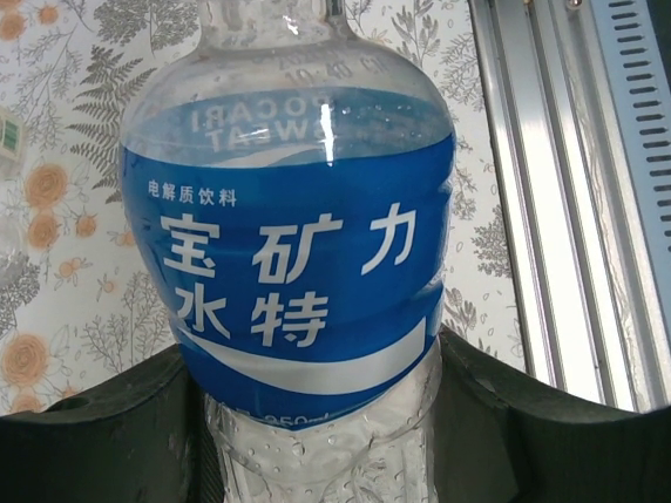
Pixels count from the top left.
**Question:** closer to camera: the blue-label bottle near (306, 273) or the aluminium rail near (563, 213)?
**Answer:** The blue-label bottle.

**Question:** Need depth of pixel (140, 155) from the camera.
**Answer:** 6.7 cm.

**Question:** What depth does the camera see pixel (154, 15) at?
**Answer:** 41.6 cm.

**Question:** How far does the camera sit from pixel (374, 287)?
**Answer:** 6.8 cm.

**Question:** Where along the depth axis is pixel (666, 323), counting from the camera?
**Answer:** 31.1 cm.

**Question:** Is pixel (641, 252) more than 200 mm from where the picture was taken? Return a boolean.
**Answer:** True

